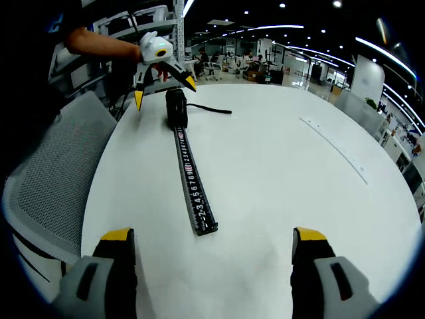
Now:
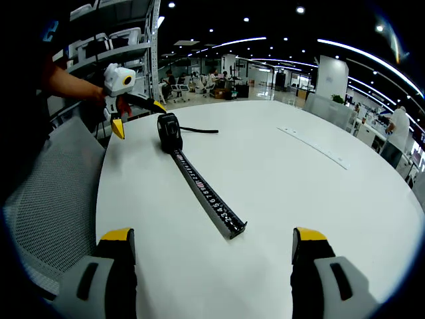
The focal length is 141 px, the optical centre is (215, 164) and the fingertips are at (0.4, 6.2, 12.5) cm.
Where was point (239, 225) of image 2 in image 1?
[210, 223]
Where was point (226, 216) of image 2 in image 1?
[202, 209]
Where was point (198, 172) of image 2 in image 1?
[192, 154]
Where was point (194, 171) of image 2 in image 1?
[188, 152]
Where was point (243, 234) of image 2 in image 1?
[214, 233]
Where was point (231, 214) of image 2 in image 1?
[207, 209]
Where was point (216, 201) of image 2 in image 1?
[198, 189]
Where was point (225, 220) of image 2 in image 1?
[198, 214]
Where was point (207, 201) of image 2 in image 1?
[187, 188]
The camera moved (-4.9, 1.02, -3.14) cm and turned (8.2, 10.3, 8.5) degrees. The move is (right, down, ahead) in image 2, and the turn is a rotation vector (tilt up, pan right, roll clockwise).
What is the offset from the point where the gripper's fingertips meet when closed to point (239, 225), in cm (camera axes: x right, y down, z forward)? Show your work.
Match in image 1: (210, 223)
Lens distortion: small
Corrected for the turn = (210, 223) rotated by (-8.2, -10.3, -8.5) degrees = (194, 252)
Disparity in x = 194 - 239 = -45 px
Pixels from centre = 194 - 215 = -21 px
Depth = (focal length * move right - pixels from centre * move ahead) / disparity = (141 * (-4.9) - (-21) * (-3.14)) / (-45) = (-690.9 - 65.94) / (-45) = -756.84 / (-45) = 16.8 cm
Right of the camera ≈ 3.1 cm
Down from the camera ≈ 7.9 cm
From the fingertips = (right, down, depth) - fingertips = (3.1, 7.9, 16.8) - (0.4, 6.2, 12.5) = (2.7, 1.7, 4.3) cm
Between the fingers? no
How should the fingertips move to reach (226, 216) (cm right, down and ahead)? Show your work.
Match in image 1: (202, 209)
Lens distortion: small
Corrected for the turn = (202, 209) rotated by (-8.2, -10.3, -8.5) degrees = (183, 238)
Disparity in x = 183 - 226 = -43 px
Pixels from centre = 183 - 215 = -32 px
Depth = (focal length * move right - pixels from centre * move ahead) / disparity = (141 * (-4.9) - (-32) * (-3.14)) / (-43) = (-690.9 - 100.48) / (-43) = -791.38 / (-43) = 18.4 cm
Right of the camera ≈ 1.6 cm
Down from the camera ≈ 7.2 cm
From the fingertips = (right, down, depth) - fingertips = (1.6, 7.2, 18.4) - (0.4, 6.2, 12.5) = (1.2, 1.0, 5.9) cm
Between the fingers? no
